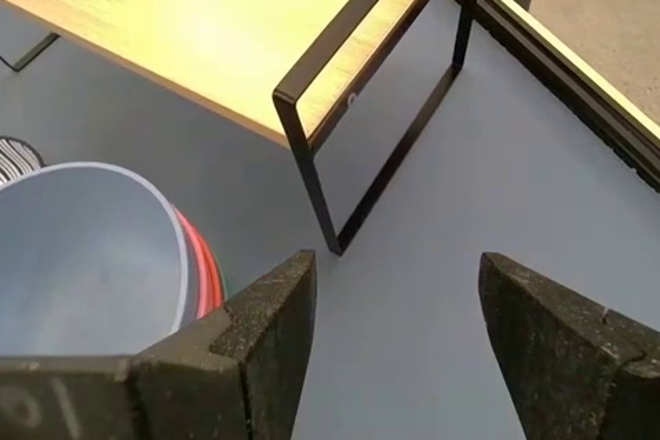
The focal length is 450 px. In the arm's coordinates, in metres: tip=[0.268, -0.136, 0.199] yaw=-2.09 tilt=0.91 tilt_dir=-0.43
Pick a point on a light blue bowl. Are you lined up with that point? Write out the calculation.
Light blue bowl: at (51, 275)
Spot straight below the gripper: (409, 395)
Offset right in the picture ≈ -0.206 m
Offset up in the picture ≈ 0.055 m
Picture right, in the arm's axes = (cos(yaw), sin(yaw)) = (cos(-2.09), sin(-2.09)) = (-0.496, -0.868)
Picture up, in the arm's axes = (-sin(yaw), cos(yaw)) = (0.868, -0.496)
Move = offset right * picture right + offset up * picture up = -0.206 * (-0.496, -0.868) + 0.055 * (0.868, -0.496) = (0.150, 0.152) m
New position = tip + move = (0.268, -0.136) + (0.150, 0.152) = (0.418, 0.016) m
Length of the move = sqrt(0.150^2 + 0.152^2) = 0.214 m
Lined up (within 0.02 m)? 0.214 >= 0.02, so no
